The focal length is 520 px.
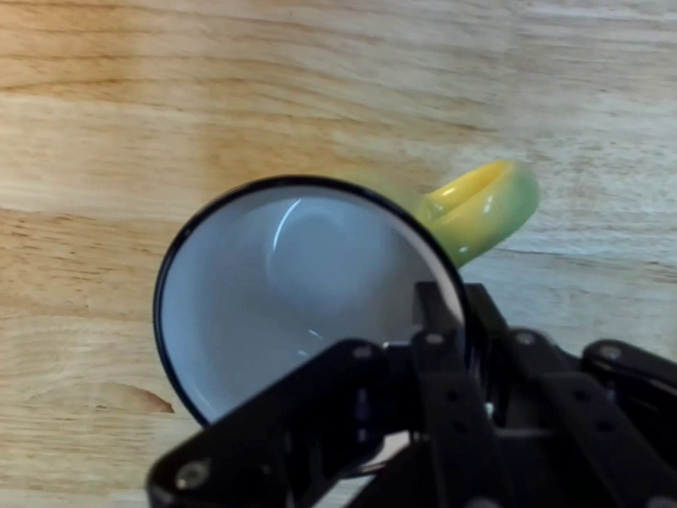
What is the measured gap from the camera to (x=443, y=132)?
21.8 cm

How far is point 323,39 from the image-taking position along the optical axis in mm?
210

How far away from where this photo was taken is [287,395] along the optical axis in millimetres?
104

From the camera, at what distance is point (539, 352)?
0.12m

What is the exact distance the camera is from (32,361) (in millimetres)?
265

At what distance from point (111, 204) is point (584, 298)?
0.725 ft

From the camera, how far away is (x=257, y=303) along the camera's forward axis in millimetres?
209

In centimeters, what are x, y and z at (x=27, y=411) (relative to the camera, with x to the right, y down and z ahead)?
(-16.1, 8.2, 27.5)

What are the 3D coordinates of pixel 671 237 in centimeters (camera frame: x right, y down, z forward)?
(15.0, -0.7, 22.6)

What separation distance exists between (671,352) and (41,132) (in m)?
0.31

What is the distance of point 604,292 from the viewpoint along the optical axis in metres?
0.24

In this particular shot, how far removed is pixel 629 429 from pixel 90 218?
0.748 feet

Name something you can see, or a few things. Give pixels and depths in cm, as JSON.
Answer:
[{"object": "cup", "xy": [328, 260], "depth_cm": 21.2}]

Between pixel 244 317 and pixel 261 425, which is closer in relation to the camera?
pixel 261 425

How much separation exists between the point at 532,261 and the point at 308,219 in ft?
0.35

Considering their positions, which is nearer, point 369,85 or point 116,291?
point 369,85

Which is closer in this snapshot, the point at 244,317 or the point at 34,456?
the point at 244,317

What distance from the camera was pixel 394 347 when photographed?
13.2 cm
